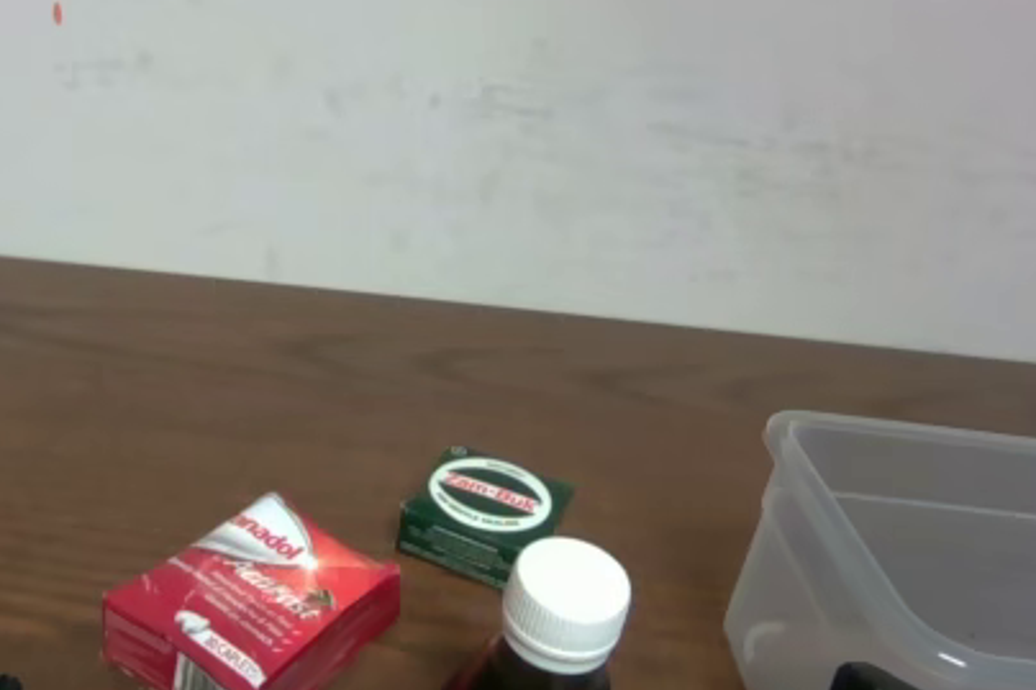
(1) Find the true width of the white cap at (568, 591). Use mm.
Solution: 28 mm
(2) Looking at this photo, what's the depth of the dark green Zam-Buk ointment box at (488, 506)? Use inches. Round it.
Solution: 15 in
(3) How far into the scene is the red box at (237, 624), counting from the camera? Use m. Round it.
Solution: 0.28 m
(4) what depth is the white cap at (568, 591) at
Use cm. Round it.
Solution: 20 cm
